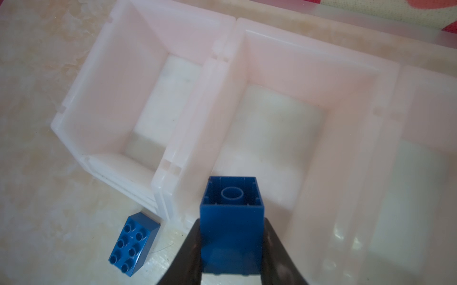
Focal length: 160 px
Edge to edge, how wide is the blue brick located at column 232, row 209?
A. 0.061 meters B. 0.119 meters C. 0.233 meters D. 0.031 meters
D
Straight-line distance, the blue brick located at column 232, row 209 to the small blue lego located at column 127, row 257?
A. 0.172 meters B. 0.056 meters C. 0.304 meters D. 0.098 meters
A
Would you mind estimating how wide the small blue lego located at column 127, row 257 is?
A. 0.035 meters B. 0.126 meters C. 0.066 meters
A
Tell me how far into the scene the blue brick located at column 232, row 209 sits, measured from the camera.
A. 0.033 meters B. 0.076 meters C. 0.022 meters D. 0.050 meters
B
